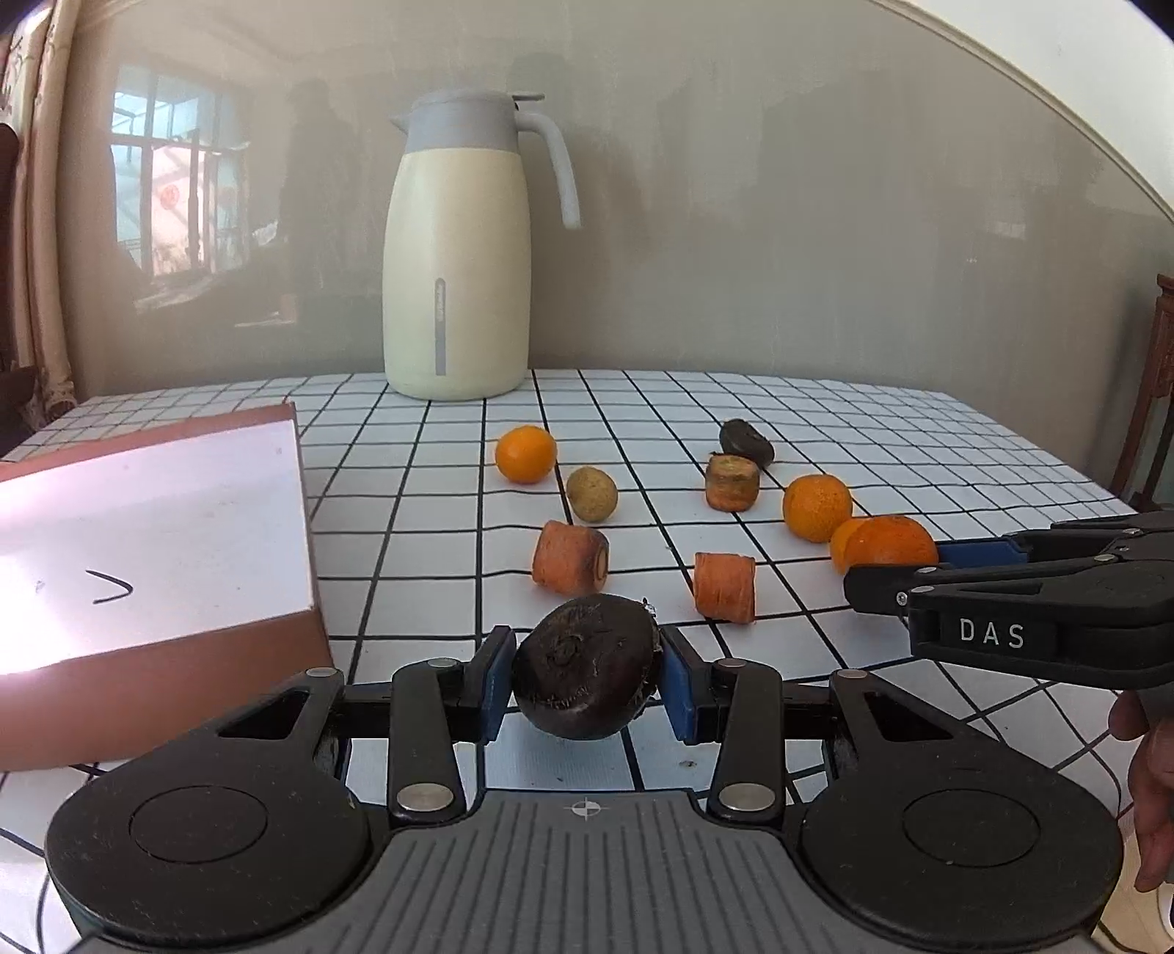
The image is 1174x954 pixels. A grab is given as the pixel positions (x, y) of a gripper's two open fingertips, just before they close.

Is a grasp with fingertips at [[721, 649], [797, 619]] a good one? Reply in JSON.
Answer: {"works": false, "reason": "misses"}

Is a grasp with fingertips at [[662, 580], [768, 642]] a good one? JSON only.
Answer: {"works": true}

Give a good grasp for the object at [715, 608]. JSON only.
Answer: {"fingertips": [[649, 567], [799, 644]]}

